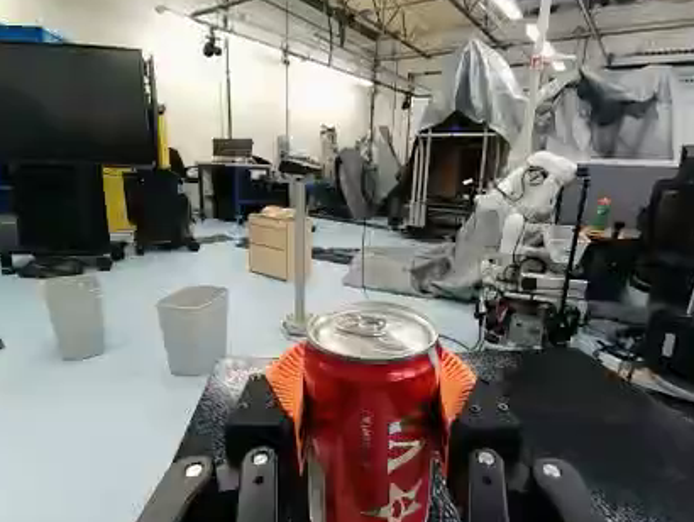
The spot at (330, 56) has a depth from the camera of 312.1 inches.
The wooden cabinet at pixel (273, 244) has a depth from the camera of 144.6 inches.
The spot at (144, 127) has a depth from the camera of 130.8 inches.
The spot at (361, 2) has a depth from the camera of 294.0 inches.
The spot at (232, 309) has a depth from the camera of 117.5 inches.
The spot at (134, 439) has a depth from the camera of 60.3 inches.
